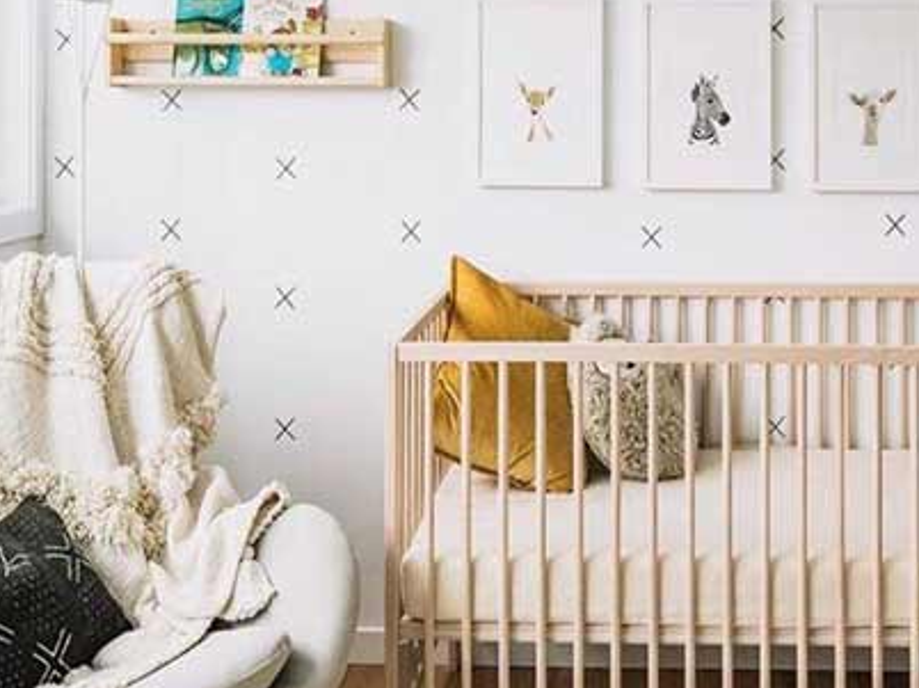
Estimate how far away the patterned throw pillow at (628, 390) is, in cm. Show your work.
Edges: (607, 317), (608, 475)
Physical size ≈ 31.9 cm
Size in the image = √((608 − 607)² + (475 − 317)²) = 158 px
Focal length ≈ 1410 px
Depth = focal length × physical size / size in the image = 1410 × 31.9 / 158 = 284.7 cm
